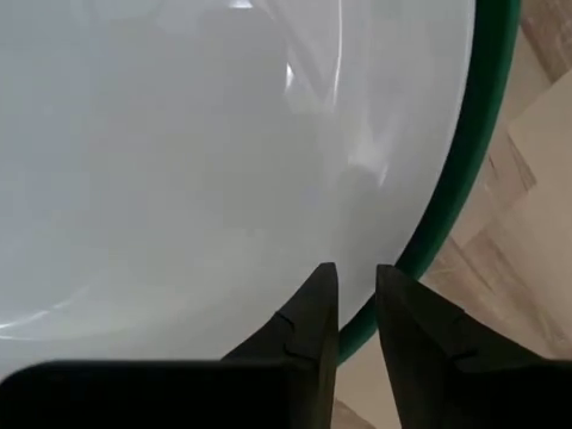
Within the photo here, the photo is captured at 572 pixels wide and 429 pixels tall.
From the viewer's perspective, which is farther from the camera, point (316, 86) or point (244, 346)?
point (316, 86)

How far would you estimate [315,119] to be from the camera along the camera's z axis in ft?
0.434

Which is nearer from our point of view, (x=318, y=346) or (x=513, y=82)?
(x=318, y=346)

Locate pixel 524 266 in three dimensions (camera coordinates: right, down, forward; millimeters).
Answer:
(111, 24, 167)

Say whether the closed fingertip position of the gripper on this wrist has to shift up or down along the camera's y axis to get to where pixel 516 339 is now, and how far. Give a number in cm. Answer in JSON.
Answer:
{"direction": "down", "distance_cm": 4.4}

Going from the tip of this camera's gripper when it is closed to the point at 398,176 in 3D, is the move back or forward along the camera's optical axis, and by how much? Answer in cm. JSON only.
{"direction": "forward", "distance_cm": 3.2}

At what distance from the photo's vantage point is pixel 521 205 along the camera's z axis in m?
0.156

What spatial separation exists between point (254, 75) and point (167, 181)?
4.5 cm

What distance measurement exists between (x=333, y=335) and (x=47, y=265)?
10.9 cm

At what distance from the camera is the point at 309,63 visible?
0.126 meters

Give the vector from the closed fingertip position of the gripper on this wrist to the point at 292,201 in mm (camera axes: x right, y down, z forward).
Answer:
(-19, -24, 34)

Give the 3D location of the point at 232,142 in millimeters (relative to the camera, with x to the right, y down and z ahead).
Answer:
(-17, -24, 132)

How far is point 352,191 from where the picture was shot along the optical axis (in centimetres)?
14.2

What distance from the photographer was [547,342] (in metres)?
0.187

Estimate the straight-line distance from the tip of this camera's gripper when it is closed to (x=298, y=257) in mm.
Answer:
45

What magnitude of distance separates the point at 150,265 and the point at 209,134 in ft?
0.170

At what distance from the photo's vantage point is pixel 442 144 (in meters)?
0.134

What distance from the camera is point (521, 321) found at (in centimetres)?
17.9

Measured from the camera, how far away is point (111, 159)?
0.423 ft

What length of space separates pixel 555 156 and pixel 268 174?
120mm

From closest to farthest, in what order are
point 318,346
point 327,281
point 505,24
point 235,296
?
point 318,346 < point 327,281 < point 505,24 < point 235,296

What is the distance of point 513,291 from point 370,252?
0.080 metres

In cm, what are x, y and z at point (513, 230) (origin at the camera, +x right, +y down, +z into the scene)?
(10.0, 0.7, 16.0)

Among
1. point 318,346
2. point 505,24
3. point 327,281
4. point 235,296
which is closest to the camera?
point 318,346

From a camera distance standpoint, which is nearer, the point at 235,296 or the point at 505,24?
the point at 505,24

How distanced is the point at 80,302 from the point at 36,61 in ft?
0.262

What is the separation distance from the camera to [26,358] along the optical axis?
0.148m
